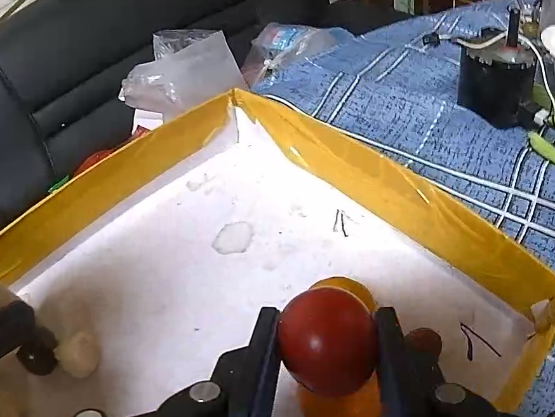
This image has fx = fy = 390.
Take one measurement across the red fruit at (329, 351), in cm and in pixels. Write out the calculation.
Actual size ≈ 3.2 cm
Opposite edges: (318, 287), (338, 396)
Size in the image = sqrt((338 - 318)^2 + (396 - 287)^2) = 111 px
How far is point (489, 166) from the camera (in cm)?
22.2
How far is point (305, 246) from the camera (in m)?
0.20
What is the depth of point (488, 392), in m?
0.14
